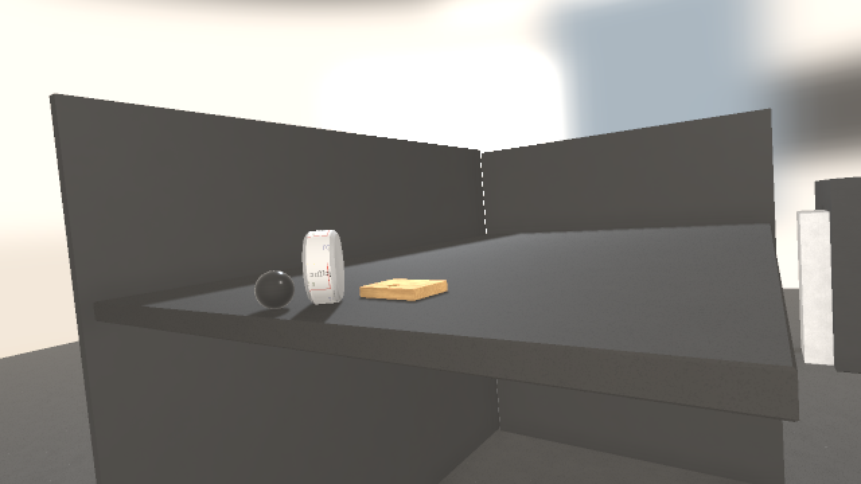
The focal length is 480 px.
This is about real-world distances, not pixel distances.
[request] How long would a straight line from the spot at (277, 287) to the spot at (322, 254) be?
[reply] 0.063 m
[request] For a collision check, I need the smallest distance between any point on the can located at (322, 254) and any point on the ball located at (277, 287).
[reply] 0.017 m
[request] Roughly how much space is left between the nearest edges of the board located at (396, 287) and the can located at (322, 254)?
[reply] 0.019 m
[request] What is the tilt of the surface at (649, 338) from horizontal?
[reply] 0°
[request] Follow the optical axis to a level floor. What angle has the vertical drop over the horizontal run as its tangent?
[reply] 3°
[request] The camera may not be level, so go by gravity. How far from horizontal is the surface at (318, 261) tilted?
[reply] 76°
